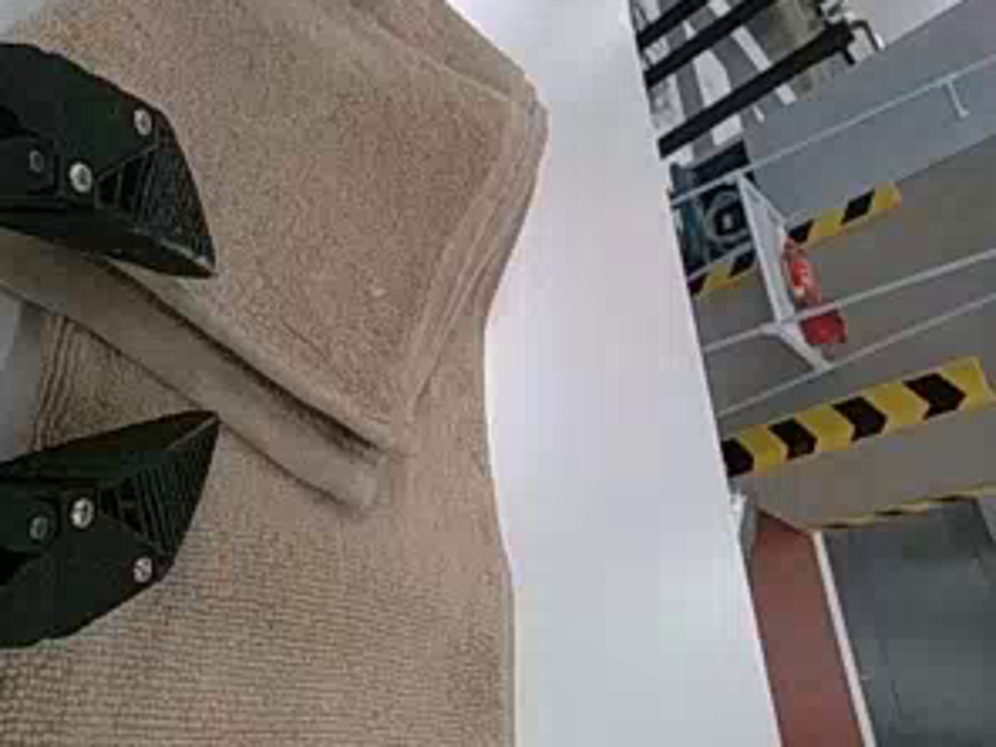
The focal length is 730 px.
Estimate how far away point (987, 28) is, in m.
2.139
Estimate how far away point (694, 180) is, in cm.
274.6
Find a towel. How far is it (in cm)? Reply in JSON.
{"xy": [354, 116], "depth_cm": 28.1}
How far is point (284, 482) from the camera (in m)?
0.215
